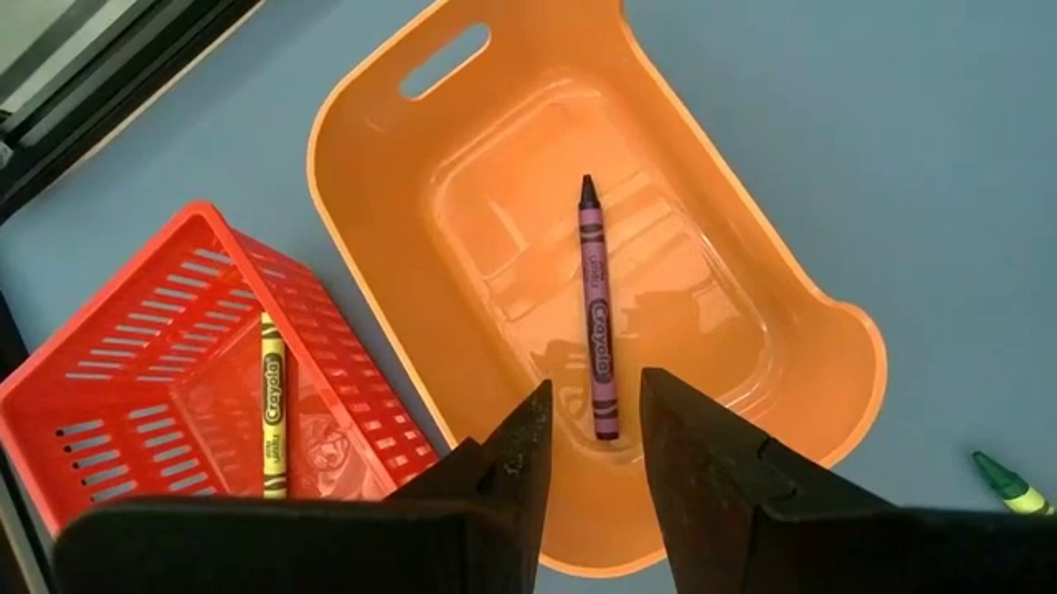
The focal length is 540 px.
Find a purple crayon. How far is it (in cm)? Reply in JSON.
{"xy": [597, 322], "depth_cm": 18.7}
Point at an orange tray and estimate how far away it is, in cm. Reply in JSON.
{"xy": [793, 330], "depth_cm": 16.6}
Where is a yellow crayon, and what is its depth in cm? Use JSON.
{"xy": [266, 405], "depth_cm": 21.9}
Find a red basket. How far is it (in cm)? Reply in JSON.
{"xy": [134, 363], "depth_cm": 21.1}
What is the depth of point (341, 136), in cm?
16.3
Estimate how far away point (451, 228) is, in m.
0.207
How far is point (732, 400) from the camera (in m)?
0.182
